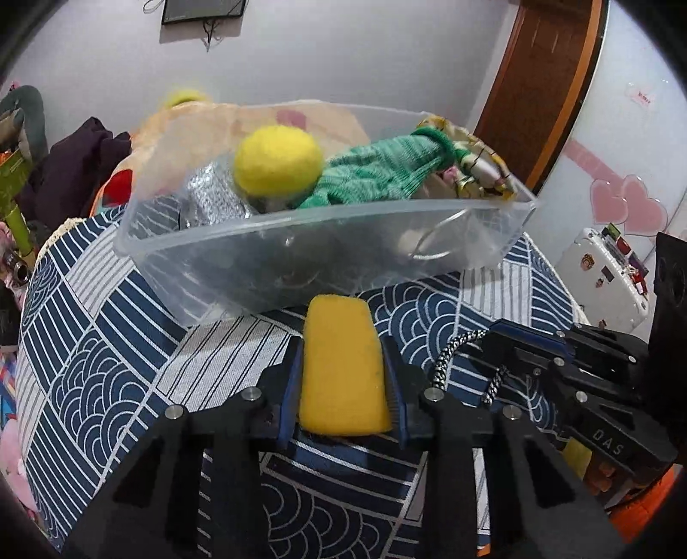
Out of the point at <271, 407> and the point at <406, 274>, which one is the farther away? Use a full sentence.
Of the point at <271, 407> and the point at <406, 274>, the more remote from the camera is the point at <406, 274>.
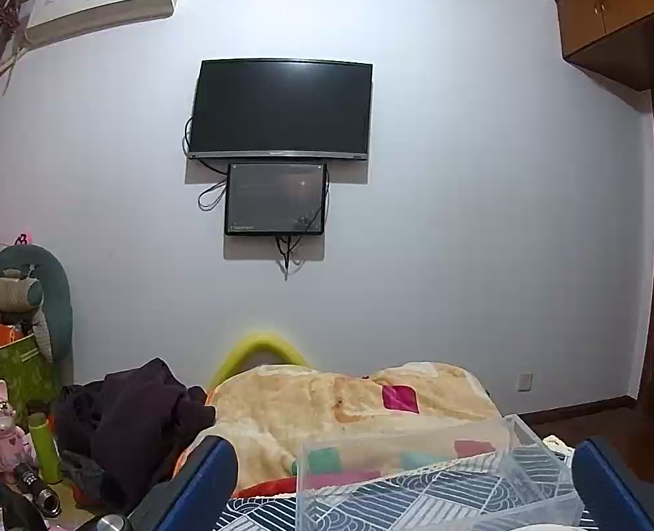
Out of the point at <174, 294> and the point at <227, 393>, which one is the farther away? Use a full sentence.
Of the point at <174, 294> and the point at <227, 393>, the more remote from the camera is the point at <174, 294>.
